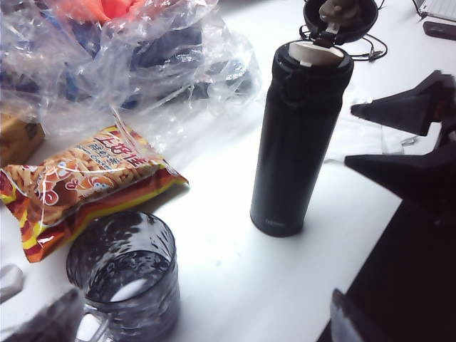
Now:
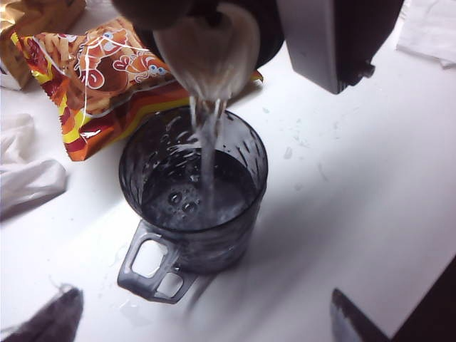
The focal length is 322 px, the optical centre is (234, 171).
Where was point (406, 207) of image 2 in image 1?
[299, 271]
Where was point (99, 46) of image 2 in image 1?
[55, 173]
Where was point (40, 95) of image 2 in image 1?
[4, 214]
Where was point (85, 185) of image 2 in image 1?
[39, 283]
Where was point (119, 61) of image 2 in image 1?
[70, 183]
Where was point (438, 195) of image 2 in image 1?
[322, 258]
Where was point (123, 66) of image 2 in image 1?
[73, 186]
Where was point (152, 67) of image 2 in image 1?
[97, 184]
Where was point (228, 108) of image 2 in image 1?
[161, 207]
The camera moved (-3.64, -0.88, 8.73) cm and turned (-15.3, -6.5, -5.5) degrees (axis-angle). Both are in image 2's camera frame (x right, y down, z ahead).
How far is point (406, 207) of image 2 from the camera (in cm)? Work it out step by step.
Same point in image 1: (299, 271)
Lens distortion: small
Corrected for the turn = (299, 271) rotated by (15.3, 6.5, 5.5) degrees = (328, 191)
Parallax in x = 328 − 406 = -78 px
Pixels from centre = 328 − 234 = 94 px
Depth = (focal length × move right − pixels from centre × move ahead) ÷ parallax = (322 × (-3.64) − 94 × 8.73) ÷ (-78) = (-1172.08 − 820.62) ÷ (-78) = -1992.7 ÷ (-78) = 25.5 cm
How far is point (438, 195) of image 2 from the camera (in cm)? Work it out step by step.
Same point in image 1: (322, 258)
Lens distortion: small
Corrected for the turn = (322, 258) rotated by (15.3, 6.5, 5.5) degrees = (354, 181)
Parallax in x = 354 − 438 = -84 px
Pixels from centre = 354 − 234 = 120 px
Depth = (focal length × move right − pixels from centre × move ahead) ÷ parallax = (322 × (-3.64) − 120 × 8.73) ÷ (-84) = (-1172.08 − 1047.6) ÷ (-84) = -2219.68 ÷ (-84) = 26.4 cm
